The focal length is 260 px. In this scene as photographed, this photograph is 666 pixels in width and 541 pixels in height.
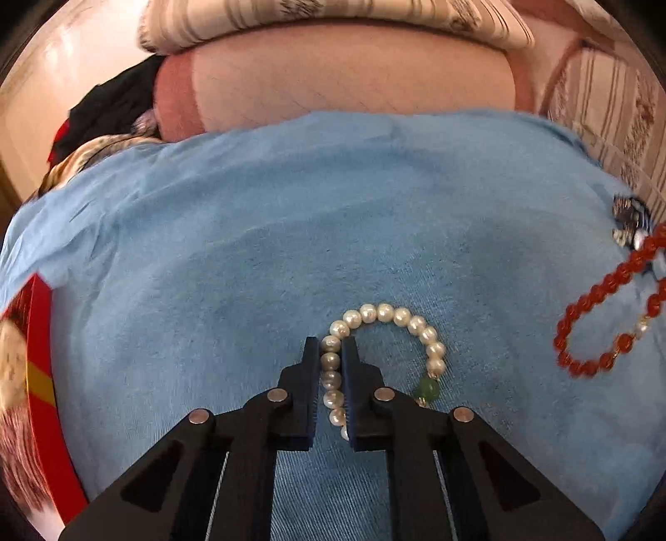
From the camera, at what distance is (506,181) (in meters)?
0.21

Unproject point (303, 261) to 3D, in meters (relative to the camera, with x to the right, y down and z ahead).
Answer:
(-0.017, -0.010, 0.151)

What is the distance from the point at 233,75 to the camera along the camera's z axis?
0.29 meters

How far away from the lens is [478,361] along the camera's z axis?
0.365 feet

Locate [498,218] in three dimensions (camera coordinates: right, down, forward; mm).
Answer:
(136, -48, 171)

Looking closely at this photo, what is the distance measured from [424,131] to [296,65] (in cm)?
22.6

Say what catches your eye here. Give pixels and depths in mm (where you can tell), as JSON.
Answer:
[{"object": "green bead", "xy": [429, 390], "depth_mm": 104}, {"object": "white pearl bracelet", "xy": [385, 312]}, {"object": "red box", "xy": [40, 333]}, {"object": "blue towel", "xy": [291, 233], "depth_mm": 163}, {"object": "pink bolster", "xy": [354, 92], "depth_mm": 336}, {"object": "dark brooch", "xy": [631, 221]}]

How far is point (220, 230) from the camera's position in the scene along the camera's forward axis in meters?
0.17

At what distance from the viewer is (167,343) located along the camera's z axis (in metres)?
0.12

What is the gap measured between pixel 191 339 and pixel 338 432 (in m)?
0.09

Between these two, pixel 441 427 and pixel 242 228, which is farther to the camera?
pixel 242 228

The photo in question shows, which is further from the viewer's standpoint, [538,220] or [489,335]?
[538,220]

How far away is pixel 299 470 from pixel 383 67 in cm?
49.6

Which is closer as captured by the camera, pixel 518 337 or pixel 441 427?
pixel 441 427

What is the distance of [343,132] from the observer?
26.9 centimetres

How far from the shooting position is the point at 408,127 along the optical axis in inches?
11.09

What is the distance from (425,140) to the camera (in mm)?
255

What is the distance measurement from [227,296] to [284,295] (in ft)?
0.11
